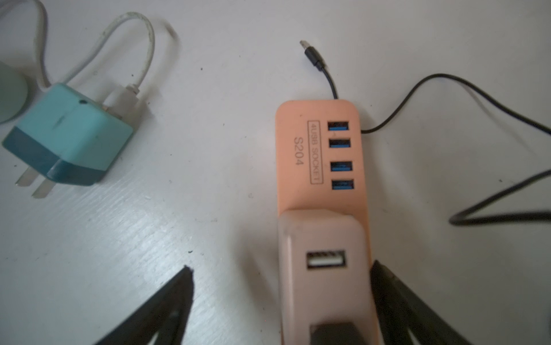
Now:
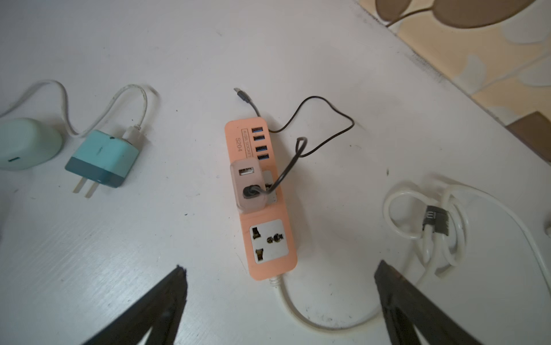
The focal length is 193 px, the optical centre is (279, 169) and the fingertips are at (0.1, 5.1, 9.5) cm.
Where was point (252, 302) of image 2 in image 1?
out of view
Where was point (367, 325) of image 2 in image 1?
out of view
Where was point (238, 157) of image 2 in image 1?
[296, 182]
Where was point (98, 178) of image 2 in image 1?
[49, 172]
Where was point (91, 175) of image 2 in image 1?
[40, 164]
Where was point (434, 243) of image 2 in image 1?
out of view
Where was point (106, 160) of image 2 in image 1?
[66, 141]
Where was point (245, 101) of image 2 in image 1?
[317, 68]
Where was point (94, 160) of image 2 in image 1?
[48, 138]
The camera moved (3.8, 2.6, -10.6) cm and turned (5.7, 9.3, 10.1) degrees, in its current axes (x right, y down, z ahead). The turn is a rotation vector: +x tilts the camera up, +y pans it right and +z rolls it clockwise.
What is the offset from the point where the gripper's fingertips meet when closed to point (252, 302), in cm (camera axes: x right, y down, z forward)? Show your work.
Same point in image 1: out of view, so can't triangulate
Depth ≈ 20.6 cm
Right of the camera ≈ -2.9 cm
Down from the camera ≈ 13.2 cm
From the fingertips = (right, down, depth) − fingertips = (-2.9, 13.2, 20.6) − (0.1, 5.1, 9.5) = (-3.0, 8.1, 11.1) cm
Between the fingers? no
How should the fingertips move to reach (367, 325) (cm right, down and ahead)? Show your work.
Same point in image 1: out of view, so can't triangulate
Depth ≈ 21.7 cm
Right of the camera ≈ 9.8 cm
Down from the camera ≈ 16.4 cm
From the fingertips = (right, down, depth) − fingertips = (9.8, 16.4, 21.7) − (0.1, 5.1, 9.5) = (9.7, 11.3, 12.2) cm
Between the fingers? no
